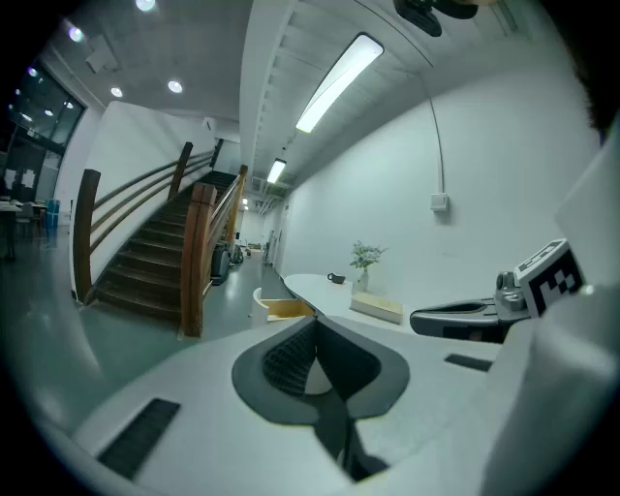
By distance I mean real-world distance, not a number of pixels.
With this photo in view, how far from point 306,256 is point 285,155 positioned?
80.16 inches

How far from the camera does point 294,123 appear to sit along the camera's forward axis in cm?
170.3

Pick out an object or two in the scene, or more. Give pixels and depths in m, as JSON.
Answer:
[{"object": "open drawer", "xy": [286, 308], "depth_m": 0.878}]

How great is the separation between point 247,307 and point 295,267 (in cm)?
102.8

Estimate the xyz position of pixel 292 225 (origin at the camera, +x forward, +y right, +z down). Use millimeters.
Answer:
(3105, -435, -439)

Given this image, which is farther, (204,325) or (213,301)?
(213,301)

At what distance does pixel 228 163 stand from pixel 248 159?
8.571 feet

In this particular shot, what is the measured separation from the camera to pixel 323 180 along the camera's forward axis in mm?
2055

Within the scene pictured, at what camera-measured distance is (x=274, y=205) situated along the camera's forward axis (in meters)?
4.78

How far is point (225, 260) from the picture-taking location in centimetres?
229.4

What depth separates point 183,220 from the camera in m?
2.56

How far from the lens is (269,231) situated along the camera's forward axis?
4.73 m

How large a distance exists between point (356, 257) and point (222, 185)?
14.940 feet

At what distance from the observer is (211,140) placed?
10.786 ft

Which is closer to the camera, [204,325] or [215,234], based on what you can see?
[204,325]

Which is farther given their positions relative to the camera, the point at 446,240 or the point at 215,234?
the point at 215,234

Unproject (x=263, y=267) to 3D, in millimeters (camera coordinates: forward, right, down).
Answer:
(4000, -1368, 633)

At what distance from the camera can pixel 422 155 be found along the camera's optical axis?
73.0cm
